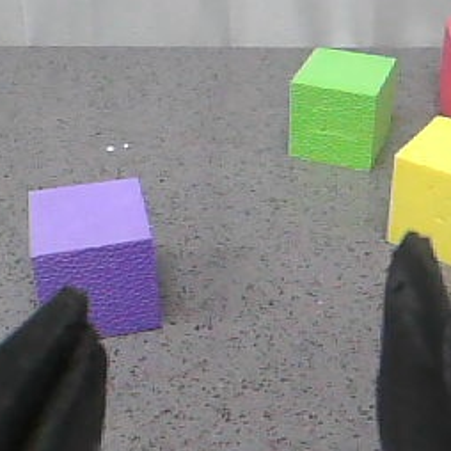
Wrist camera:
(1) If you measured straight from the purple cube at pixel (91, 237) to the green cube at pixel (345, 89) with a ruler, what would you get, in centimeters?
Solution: 21.7 centimeters
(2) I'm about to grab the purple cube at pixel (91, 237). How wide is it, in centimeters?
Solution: 6.0 centimeters
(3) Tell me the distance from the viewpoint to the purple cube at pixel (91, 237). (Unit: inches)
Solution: 17.3 inches
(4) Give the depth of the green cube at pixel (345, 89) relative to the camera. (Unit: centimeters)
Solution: 57.8 centimeters
